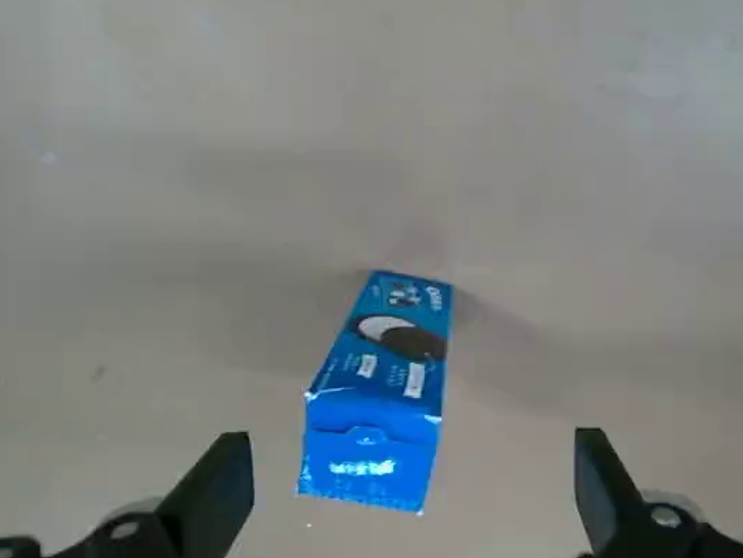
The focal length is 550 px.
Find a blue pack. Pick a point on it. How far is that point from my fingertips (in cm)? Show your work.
Where the fingertips would meet: at (419, 434), depth ≈ 15.6 cm
Blue pack: at (378, 388), depth ≈ 25.0 cm
Forward = object depth - fingertip depth = 25.0 - 15.6 = 9.4 cm
Right of the fingertips ≈ -2.4 cm
Down from the fingertips ≈ 1.2 cm
Distance = √(forward² + right² + down²) = √(9.4² + (-2.4)² + 1.2²) = 9.8 cm
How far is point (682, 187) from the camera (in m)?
0.382
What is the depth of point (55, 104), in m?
0.389
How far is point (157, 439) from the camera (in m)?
0.449
